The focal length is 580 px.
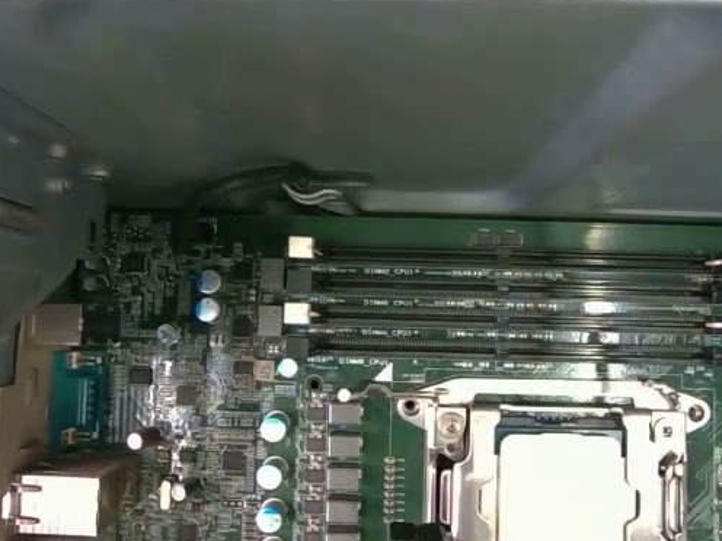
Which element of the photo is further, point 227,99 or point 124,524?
point 124,524

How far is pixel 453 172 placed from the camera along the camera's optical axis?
153 mm

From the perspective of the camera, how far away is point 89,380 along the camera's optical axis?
0.612ft

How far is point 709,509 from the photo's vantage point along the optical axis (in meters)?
0.18

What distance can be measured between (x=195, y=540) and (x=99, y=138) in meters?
0.13

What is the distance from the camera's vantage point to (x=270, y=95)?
10.6 centimetres

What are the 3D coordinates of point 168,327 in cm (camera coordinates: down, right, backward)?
(1.9, -6.4, -19.1)

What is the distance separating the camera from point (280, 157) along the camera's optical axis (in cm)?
14.6

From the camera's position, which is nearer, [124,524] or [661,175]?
[661,175]

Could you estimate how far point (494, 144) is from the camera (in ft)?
0.42

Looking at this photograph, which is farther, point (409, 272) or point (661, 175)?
point (409, 272)

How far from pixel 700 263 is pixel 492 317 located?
2.82 inches

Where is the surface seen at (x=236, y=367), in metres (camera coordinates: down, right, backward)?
(0.032, -0.041, -0.191)

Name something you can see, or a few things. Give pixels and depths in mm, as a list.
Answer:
- chip (559, 503): 177 mm
- cover (460, 490): 180 mm

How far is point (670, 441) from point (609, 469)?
0.02 m

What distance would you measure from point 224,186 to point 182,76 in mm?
57

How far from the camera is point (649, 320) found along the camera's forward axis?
0.19 metres

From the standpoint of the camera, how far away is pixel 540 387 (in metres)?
0.19
